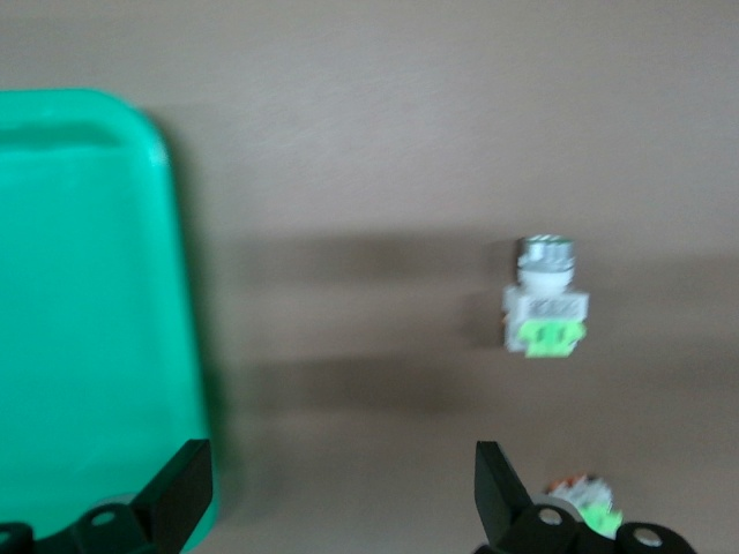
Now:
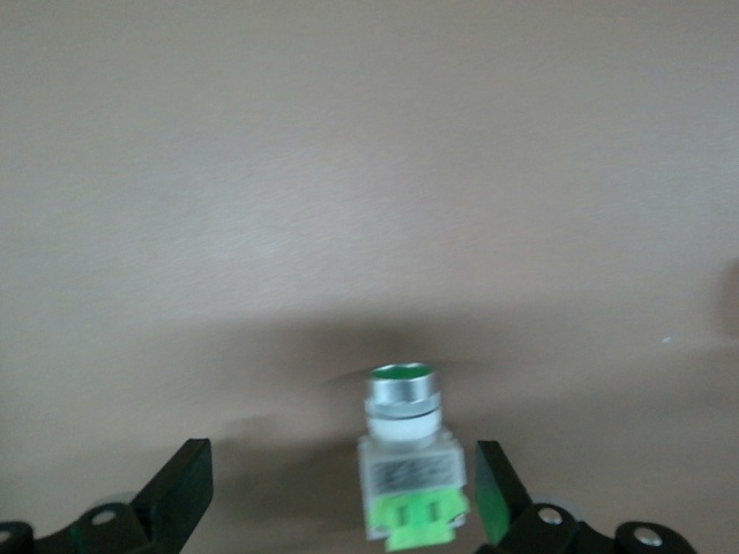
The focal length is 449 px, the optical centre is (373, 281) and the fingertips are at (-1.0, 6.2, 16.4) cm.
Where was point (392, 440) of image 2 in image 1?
[538, 285]
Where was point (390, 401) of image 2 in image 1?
[542, 258]
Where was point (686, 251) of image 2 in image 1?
out of view
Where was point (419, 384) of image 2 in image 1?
[564, 249]
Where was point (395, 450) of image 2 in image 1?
[540, 292]
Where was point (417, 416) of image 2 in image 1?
[557, 271]
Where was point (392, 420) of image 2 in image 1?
[538, 272]
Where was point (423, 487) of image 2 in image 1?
[557, 318]
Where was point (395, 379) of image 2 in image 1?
[547, 244]
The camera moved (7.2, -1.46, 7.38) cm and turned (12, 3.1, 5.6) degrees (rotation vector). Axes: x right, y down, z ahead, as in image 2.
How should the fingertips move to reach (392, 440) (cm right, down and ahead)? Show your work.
Same point in image 1: (538, 285)
Lens distortion: small
Without the rotation = (538, 285) rotated by (-12, -3.1, -5.6) degrees = (518, 364)
Parallax in x = 518 - 392 = 126 px
Pixels from centre = 518 - 373 = 145 px
Depth = (focal length × move right - pixels from centre × move ahead) / parallax = (449 × 7.2 - 145 × 7.38) / 126 = (3232.8 - 1070.1) / 126 = 2162.7 / 126 = 17.2 cm
Right of the camera = (x - centre x) × depth / focal length = (392 - 373) × 17.2 / 449 = 0.7 cm
Down from the camera = (y - centre y) × depth / focal length = (440 - 281) × 17.2 / 449 = 6.1 cm
From the fingertips = (right, down, depth) - fingertips = (0.7, 6.1, 17.2) - (-1.0, 6.2, 16.4) = (1.7, -0.1, 0.8) cm
If I closed now, would that point be between the fingertips? maybe
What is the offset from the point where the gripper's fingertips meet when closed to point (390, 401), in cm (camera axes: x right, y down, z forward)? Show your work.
Same point in image 1: (542, 258)
Lens distortion: small
Without the rotation = (542, 258) rotated by (-12, -3.1, -5.6) degrees = (517, 337)
Parallax in x = 517 - 390 = 127 px
Pixels from centre = 517 - 373 = 144 px
Depth = (focal length × move right - pixels from centre × move ahead) / parallax = (449 × 7.2 - 144 × 7.38) / 127 = (3232.8 - 1062.72) / 127 = 2170.08 / 127 = 17.1 cm
Right of the camera = (x - centre x) × depth / focal length = (390 - 373) × 17.1 / 449 = 0.6 cm
Down from the camera = (y - centre y) × depth / focal length = (401 - 281) × 17.1 / 449 = 4.6 cm
From the fingertips = (right, down, depth) - fingertips = (0.6, 4.6, 17.1) - (-1.0, 6.2, 16.4) = (1.6, -1.6, 0.7) cm
If I closed now, would that point be between the fingertips? maybe
